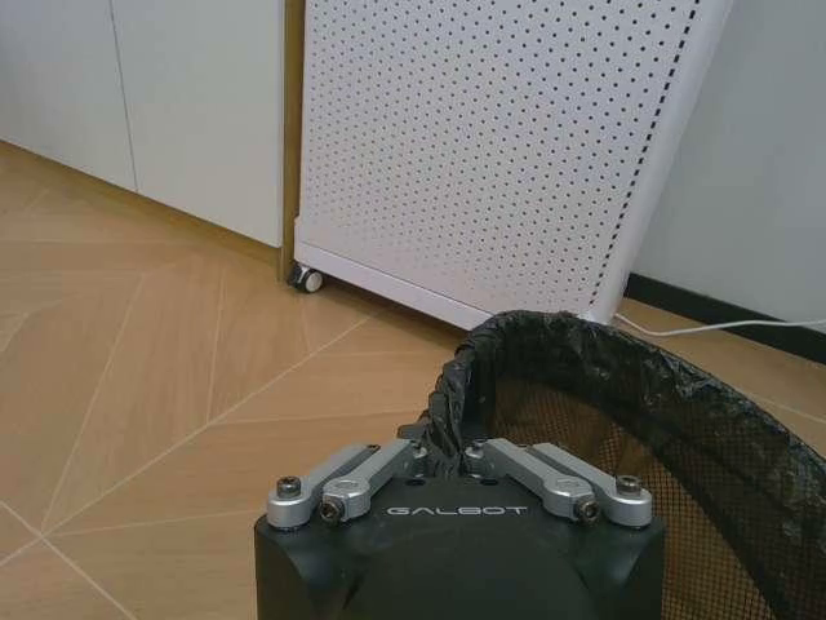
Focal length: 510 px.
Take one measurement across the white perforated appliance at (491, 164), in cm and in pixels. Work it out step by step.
Real size ≈ 55.8 cm
Edges: (302, 164), (670, 164)
Size in the image = 670 - 302 = 368 px
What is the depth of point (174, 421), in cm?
63.7
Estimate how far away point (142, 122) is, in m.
0.990
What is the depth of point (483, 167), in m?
0.701
